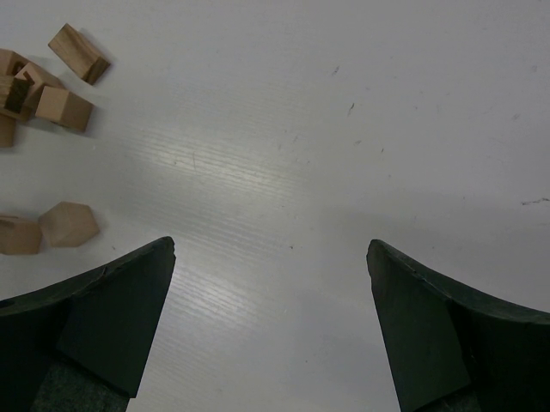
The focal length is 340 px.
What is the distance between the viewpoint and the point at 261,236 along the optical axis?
0.902 ft

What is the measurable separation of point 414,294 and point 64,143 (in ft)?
1.159

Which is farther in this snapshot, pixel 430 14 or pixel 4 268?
pixel 4 268

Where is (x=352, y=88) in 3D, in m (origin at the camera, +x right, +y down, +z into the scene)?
(0.058, -0.094, 0.274)

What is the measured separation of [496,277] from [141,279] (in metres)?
0.234

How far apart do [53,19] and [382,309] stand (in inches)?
16.86

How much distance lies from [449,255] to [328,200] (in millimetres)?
97

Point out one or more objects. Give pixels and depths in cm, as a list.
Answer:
- pale block (15, 235): 29.6 cm

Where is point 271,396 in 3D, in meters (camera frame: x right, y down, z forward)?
(-0.008, 0.148, 0.258)

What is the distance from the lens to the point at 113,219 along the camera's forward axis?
307 mm

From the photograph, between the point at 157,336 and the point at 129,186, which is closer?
the point at 157,336

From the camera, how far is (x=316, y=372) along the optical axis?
0.830 feet

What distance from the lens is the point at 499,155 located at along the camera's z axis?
0.804ft

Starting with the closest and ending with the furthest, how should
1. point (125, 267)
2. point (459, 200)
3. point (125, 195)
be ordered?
point (125, 267), point (459, 200), point (125, 195)

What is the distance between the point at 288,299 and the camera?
0.264 meters

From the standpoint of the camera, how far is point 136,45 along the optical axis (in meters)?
0.326

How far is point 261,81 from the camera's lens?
11.52 inches

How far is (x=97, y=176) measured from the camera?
31.6cm
